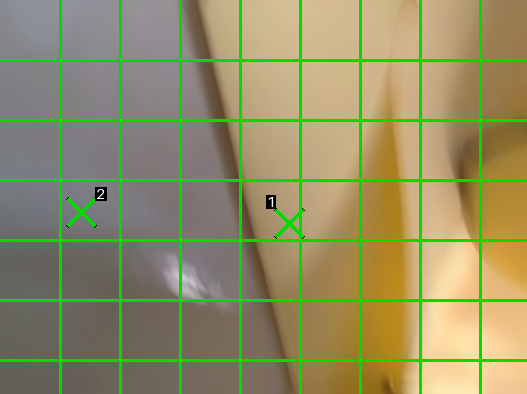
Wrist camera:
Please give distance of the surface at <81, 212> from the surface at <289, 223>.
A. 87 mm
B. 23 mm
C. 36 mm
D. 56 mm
B
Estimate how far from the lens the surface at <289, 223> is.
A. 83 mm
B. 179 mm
A
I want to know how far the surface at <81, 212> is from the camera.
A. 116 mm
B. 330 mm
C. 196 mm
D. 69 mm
D
